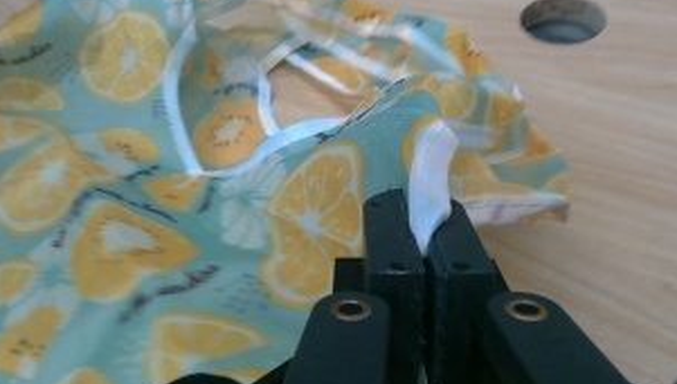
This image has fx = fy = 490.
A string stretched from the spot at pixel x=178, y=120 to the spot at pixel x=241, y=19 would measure 7 cm.
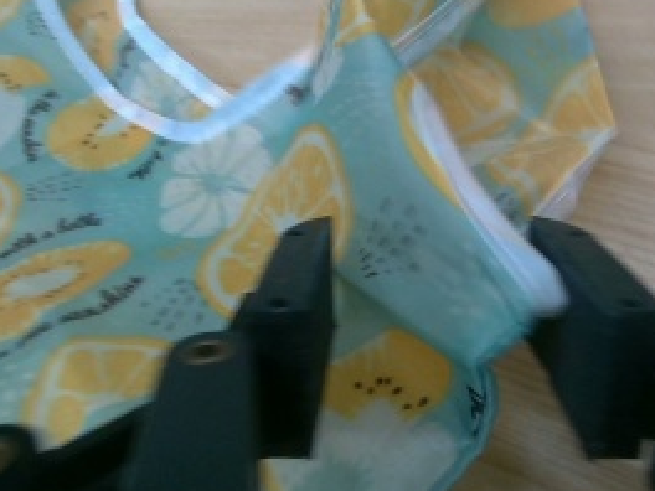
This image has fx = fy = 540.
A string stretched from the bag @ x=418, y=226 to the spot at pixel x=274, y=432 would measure 4 cm.
